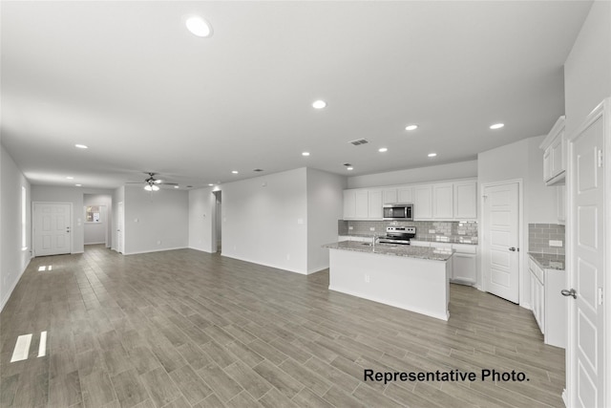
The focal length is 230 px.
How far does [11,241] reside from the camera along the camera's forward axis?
4633 mm

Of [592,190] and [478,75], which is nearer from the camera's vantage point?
[592,190]

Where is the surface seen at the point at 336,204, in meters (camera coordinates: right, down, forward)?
(0.91, 0.00, 6.70)

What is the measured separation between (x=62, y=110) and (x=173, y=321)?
2.91 m

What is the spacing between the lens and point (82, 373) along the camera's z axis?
2225 millimetres

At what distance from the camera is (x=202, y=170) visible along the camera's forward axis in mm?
5918

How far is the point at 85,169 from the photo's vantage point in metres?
5.70

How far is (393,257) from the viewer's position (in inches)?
150

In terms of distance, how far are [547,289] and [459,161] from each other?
129 inches

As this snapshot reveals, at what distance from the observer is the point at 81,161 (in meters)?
4.82

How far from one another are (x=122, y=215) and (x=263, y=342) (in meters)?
8.95

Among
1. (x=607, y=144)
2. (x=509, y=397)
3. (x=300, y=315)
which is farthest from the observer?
(x=300, y=315)

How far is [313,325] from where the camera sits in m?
3.12

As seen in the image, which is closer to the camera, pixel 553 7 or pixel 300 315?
pixel 553 7

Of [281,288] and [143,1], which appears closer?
[143,1]

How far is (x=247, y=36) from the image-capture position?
1.49 m

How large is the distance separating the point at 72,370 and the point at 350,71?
152 inches

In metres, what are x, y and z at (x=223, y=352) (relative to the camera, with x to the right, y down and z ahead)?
(-0.91, 1.64, 2.54)

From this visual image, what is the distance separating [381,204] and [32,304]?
730cm

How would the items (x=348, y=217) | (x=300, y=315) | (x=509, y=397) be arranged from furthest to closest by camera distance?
(x=348, y=217) > (x=300, y=315) > (x=509, y=397)

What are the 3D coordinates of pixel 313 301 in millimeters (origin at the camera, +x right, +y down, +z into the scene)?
(140, 1682, 3945)

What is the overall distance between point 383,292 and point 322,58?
141 inches

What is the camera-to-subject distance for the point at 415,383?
206cm
